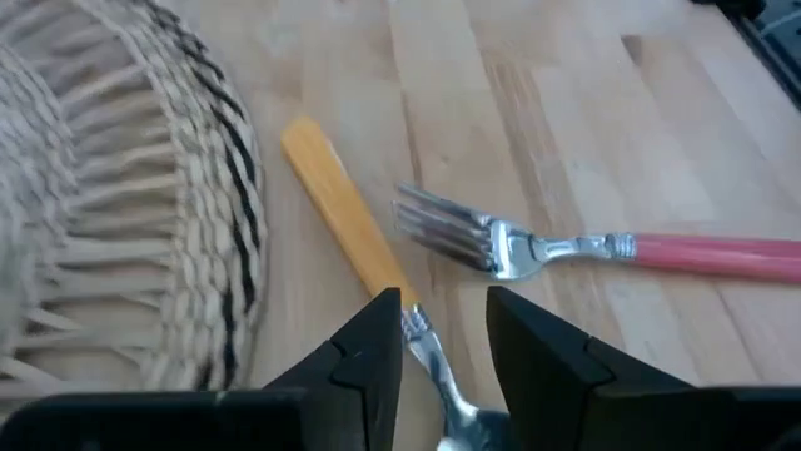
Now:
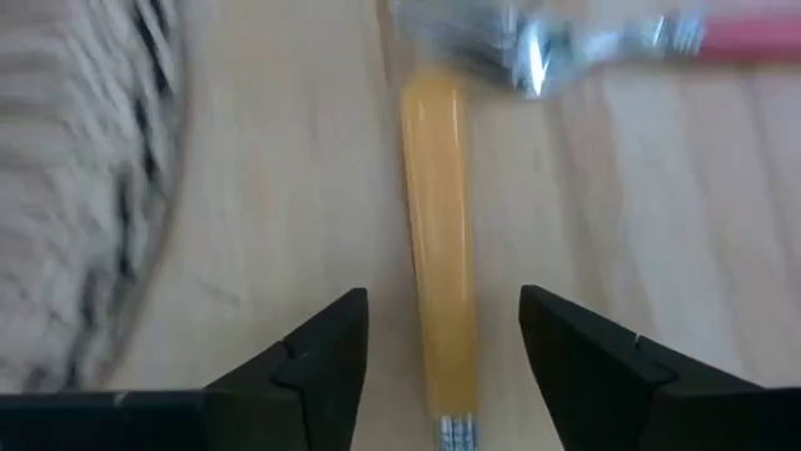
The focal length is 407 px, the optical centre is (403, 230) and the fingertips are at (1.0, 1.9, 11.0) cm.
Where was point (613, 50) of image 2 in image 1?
[569, 248]
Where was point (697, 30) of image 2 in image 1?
[633, 242]
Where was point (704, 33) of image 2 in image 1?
[639, 244]
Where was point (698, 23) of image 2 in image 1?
[632, 237]
